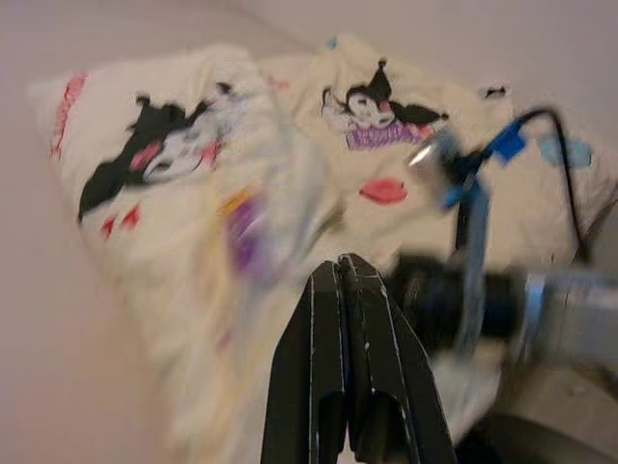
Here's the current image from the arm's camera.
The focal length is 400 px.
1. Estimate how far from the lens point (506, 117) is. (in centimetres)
Approx. 72.6 cm.
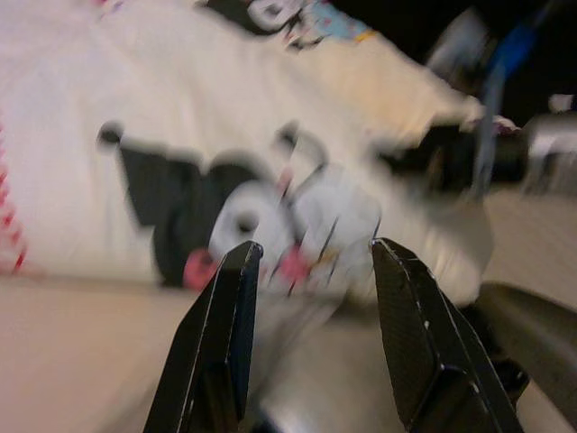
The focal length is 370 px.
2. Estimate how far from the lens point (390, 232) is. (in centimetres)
Approx. 32.9 cm.
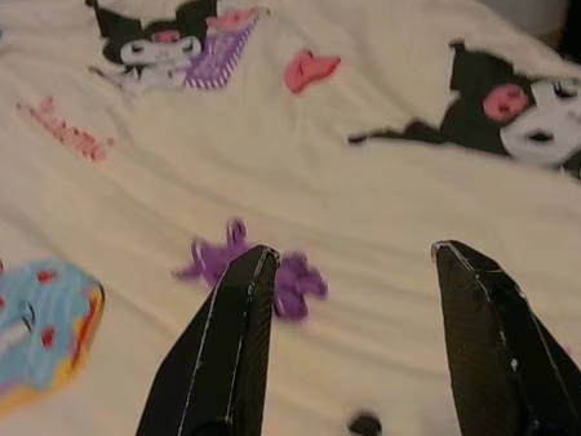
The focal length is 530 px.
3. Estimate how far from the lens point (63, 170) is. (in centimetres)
Approx. 54.4 cm.
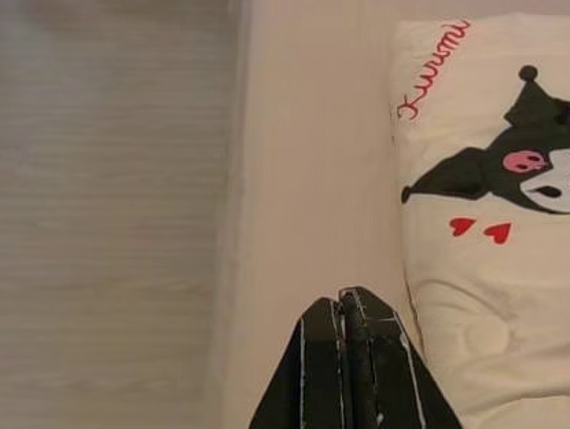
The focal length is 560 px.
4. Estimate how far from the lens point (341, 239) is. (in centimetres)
Approx. 56.5 cm.
